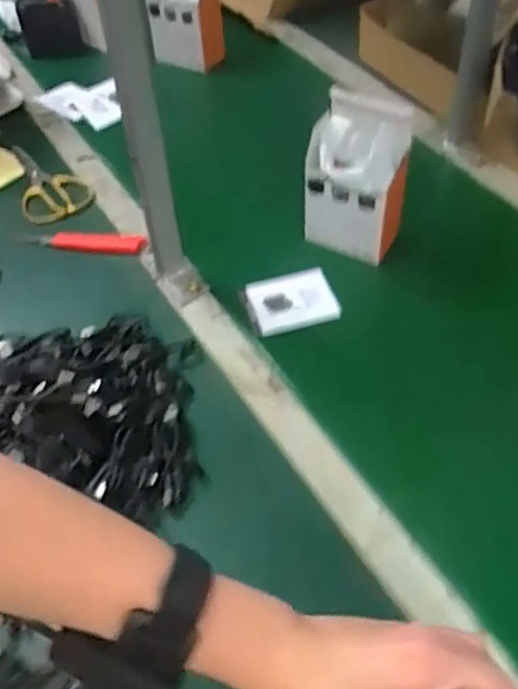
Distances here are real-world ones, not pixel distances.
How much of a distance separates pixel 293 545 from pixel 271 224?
4.891 feet

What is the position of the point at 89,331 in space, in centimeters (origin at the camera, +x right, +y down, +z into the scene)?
(-17.8, -1.4, 71.1)

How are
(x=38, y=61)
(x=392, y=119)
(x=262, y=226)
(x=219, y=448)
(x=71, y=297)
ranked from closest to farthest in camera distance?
(x=219, y=448), (x=392, y=119), (x=71, y=297), (x=38, y=61), (x=262, y=226)

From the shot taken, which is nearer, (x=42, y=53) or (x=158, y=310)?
(x=158, y=310)

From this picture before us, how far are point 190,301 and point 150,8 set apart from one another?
0.581 meters

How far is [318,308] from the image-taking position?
733 mm

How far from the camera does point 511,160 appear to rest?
2.733 ft

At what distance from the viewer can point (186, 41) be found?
1069mm

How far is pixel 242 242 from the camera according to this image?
6.552 feet

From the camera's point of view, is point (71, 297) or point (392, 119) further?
point (71, 297)

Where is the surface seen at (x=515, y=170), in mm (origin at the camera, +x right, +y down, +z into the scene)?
(334, -226, 841)

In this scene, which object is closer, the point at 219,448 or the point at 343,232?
the point at 219,448

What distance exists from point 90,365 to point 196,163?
1.178 m

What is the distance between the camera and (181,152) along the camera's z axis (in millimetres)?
1694

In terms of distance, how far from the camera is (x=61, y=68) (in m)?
1.136

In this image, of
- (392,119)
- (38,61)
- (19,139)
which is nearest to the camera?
(392,119)

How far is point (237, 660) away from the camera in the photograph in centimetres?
32.5

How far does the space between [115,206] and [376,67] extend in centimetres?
52.3

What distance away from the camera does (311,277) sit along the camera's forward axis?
2.493 ft

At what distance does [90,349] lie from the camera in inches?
26.95

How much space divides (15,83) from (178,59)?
26.7 cm

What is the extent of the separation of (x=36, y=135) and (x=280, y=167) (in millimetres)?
916

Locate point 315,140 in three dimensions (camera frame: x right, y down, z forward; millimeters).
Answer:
(60, -215, 688)
